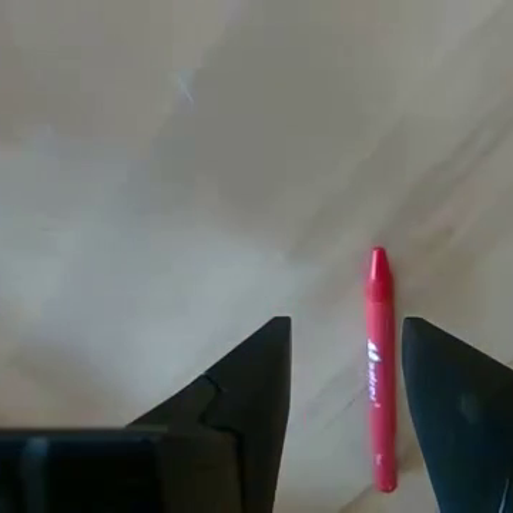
| required lateral move for the red crayon at (379, 362) | right |
| TCP advance needed to reach the red crayon at (379, 362) | 2.7 cm |
